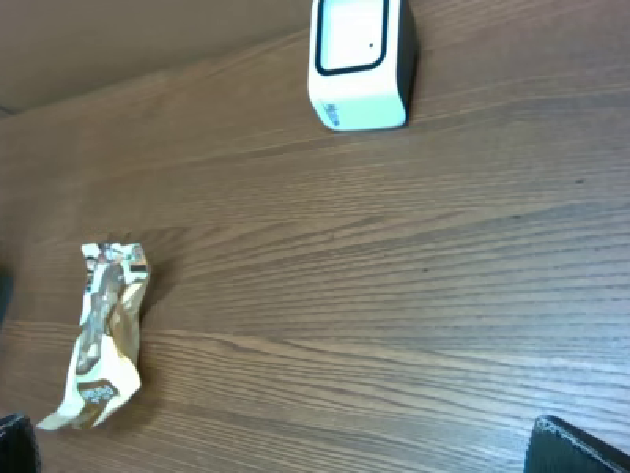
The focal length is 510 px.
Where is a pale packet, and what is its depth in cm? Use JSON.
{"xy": [103, 377], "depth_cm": 52.4}
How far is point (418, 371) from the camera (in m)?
0.41
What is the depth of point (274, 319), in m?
0.49
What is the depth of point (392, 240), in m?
0.46
